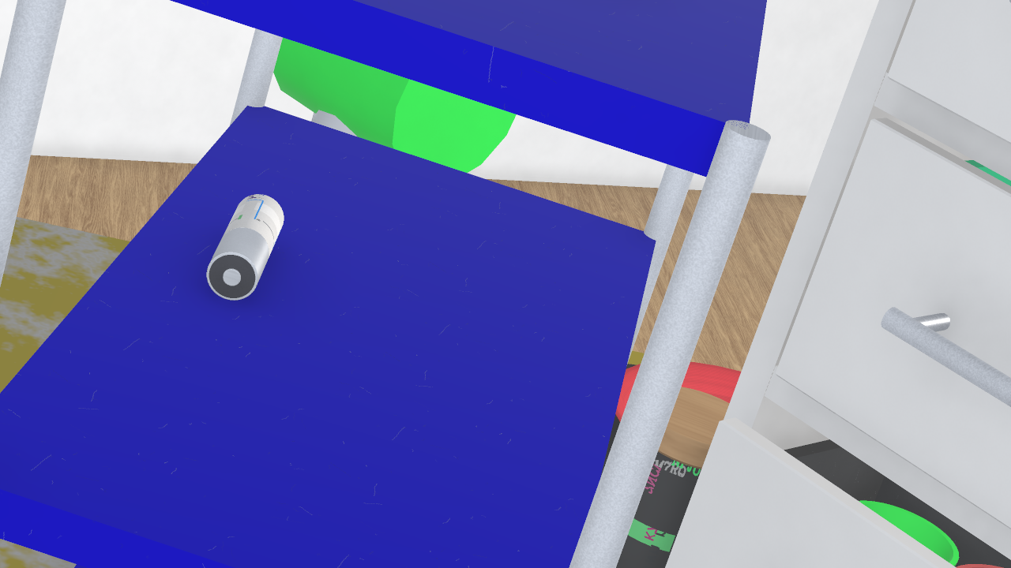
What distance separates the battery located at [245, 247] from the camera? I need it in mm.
950 millimeters
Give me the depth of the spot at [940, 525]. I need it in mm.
1235 millimeters
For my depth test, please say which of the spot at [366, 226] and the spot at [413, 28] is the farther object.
the spot at [366, 226]
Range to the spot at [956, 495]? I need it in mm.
1092 millimeters
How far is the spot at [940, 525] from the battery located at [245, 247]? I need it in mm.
462 millimeters
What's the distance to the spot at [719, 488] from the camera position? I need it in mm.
1132 millimeters
